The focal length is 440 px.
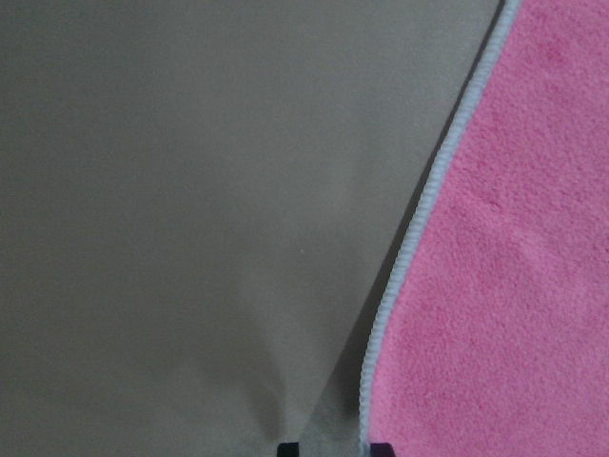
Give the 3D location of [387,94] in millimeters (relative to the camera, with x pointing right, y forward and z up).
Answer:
(32, 172, 53)

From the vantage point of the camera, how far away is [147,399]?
0.527 feet

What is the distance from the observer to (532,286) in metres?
0.19

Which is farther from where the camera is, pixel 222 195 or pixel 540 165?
pixel 540 165

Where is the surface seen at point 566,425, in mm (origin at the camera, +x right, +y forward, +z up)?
(114, 191, -85)

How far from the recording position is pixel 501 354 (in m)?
0.18

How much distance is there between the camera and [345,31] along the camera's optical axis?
0.17m

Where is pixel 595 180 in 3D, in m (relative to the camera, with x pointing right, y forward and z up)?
(0.126, 0.190, 0.022)

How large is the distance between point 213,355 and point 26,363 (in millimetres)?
64

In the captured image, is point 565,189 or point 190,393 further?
point 565,189

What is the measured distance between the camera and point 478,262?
0.597 feet

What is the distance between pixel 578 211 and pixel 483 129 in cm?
5.6

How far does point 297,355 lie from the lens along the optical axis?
0.17 m

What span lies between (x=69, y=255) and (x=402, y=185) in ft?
0.41

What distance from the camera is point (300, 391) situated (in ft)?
0.56

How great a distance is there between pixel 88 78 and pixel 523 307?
0.623 feet

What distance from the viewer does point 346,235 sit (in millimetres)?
172

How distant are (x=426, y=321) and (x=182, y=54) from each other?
5.42 inches

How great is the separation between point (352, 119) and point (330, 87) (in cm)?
1.5

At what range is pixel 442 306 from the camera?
18.0cm
